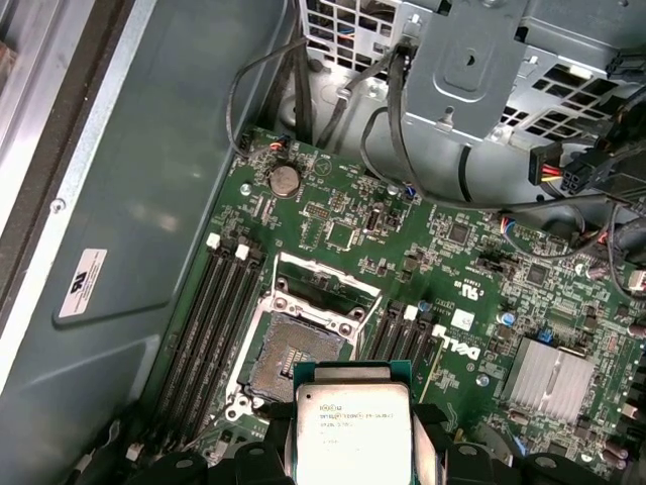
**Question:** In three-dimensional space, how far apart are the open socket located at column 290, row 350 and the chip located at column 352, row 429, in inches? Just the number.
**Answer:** 5.2

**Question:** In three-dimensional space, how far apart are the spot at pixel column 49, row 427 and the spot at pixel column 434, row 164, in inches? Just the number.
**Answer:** 10.7

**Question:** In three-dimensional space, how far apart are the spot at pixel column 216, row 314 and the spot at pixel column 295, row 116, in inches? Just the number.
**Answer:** 5.9

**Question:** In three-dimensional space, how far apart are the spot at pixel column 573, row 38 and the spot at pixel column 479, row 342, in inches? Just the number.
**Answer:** 7.1

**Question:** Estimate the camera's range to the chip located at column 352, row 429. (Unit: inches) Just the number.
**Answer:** 5.5

